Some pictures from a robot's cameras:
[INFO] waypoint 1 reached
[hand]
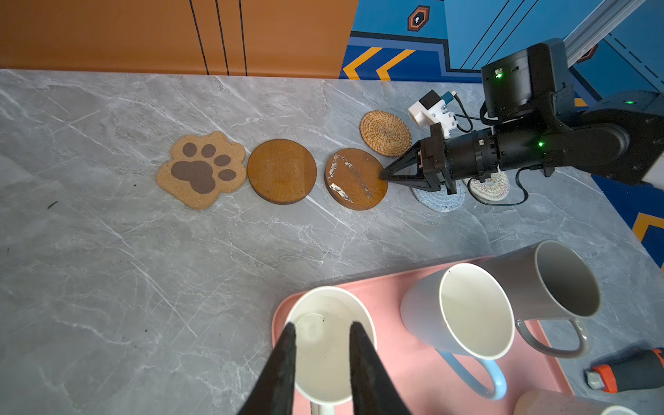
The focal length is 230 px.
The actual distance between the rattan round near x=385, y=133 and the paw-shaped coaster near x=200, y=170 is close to 331 mm.
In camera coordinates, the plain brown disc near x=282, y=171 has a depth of 364 mm.
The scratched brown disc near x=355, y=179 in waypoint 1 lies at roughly 387 mm from the camera.
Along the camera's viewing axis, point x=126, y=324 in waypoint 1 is 258 mm out.
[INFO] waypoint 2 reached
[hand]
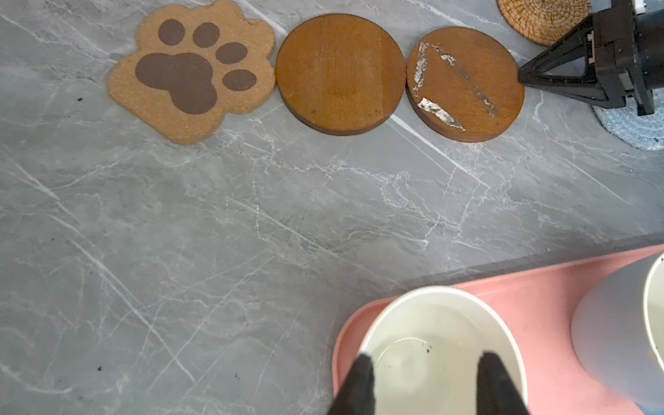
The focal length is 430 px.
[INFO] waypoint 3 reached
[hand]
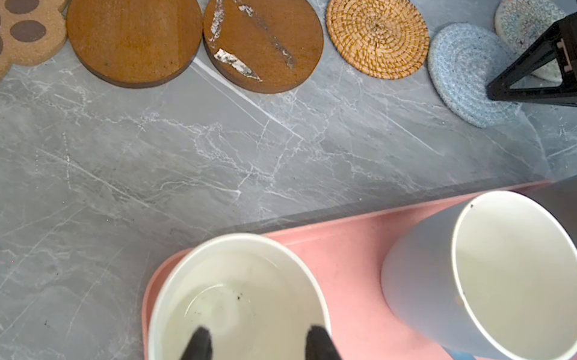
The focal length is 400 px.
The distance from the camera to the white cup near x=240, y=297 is 283 mm.
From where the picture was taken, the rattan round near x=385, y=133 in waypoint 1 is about 456 mm away.
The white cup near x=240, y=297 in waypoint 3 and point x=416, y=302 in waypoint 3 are 112 mm apart.
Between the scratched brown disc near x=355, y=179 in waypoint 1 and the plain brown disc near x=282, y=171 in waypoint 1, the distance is 120 mm.
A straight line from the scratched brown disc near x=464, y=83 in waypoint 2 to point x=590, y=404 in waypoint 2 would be 248 mm long.
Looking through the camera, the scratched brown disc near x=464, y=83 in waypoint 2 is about 358 mm away.
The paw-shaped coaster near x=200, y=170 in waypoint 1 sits 343 mm from the camera.
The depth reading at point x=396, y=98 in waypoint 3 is 377 mm.
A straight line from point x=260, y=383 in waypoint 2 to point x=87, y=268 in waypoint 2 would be 133 mm long.
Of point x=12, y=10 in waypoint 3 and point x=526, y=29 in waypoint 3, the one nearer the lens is point x=12, y=10 in waypoint 3.
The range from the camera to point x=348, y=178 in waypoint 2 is 346 mm.
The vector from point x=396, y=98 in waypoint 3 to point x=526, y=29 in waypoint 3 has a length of 188 mm.
